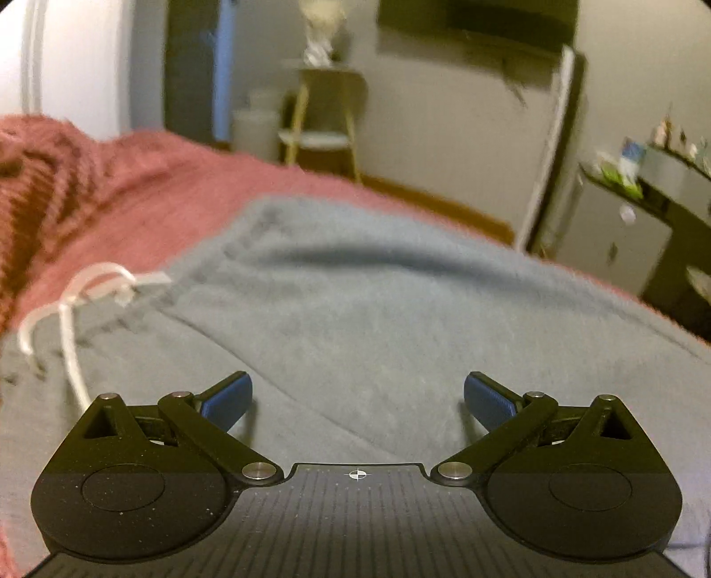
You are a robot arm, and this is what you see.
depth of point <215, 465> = 0.063 metres
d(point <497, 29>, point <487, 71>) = 0.248 metres
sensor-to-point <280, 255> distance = 0.247 metres
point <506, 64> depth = 1.211 metres
